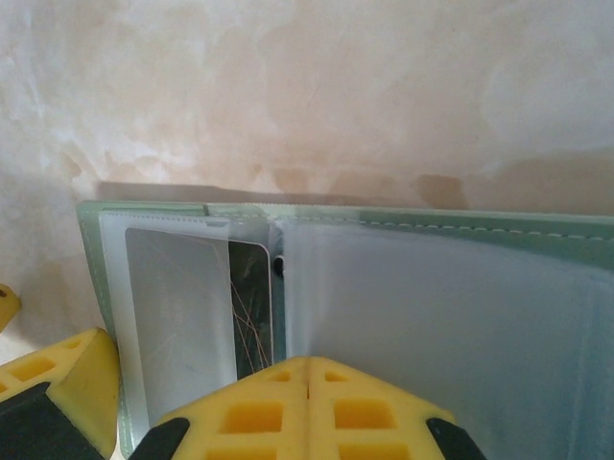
Depth of the card holder at column 432, row 230 from the viewer (centimetres)? 7.9
Which is the far one, pixel column 26, row 170 or pixel column 294, row 381? pixel column 26, row 170
From this vantage point, how far off is pixel column 372, row 337 (centimetres)? 8.9
Estimate how far the card holder at column 432, row 230 lies from pixel column 47, row 122 in the physical scene. Give it in centimetres. 14.7
Which is the far one, pixel column 42, row 189 or pixel column 120, row 224? pixel column 42, row 189
Quick one: depth of pixel column 47, row 129 (centimetres)? 14.4
Distance, pixel column 294, row 381 to pixel column 42, row 189 (centimetres)? 13.9
